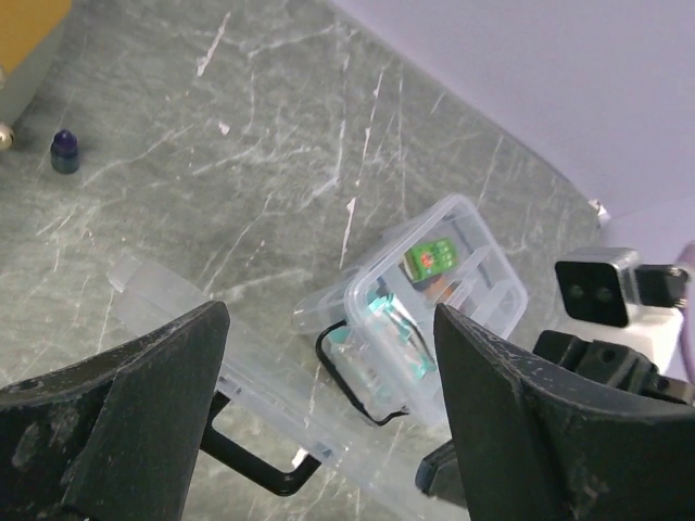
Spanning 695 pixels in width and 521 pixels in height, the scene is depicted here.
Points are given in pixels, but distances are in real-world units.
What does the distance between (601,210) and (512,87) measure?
1.341ft

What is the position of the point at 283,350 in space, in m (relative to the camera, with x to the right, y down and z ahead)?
(-0.066, 0.092, 0.451)

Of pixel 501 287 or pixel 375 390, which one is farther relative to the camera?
pixel 501 287

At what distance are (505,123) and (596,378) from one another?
2.210 feet

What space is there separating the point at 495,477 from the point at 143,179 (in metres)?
0.415

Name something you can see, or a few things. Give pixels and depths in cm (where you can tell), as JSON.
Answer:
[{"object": "clear plastic medicine kit box", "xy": [401, 284]}, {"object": "small dark blue bottle", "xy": [65, 150], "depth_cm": 34.0}, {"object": "green packet", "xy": [432, 258], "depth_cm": 42.3}]

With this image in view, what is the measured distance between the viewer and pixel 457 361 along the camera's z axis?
118mm

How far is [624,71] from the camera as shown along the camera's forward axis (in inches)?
25.19

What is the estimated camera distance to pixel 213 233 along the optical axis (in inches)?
17.23

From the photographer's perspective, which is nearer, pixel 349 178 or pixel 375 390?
pixel 375 390

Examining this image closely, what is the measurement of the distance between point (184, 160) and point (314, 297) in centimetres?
20.2

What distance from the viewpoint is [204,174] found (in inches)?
17.59

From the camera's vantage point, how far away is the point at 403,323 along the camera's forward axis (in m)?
0.387

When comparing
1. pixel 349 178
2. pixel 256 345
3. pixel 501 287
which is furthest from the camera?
pixel 349 178

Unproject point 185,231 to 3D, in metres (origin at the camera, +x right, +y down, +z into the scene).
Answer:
(-0.160, -0.031, 0.422)

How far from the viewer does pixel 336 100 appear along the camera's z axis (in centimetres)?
57.1

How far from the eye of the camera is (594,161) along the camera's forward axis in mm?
827

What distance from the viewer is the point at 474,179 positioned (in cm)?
69.9
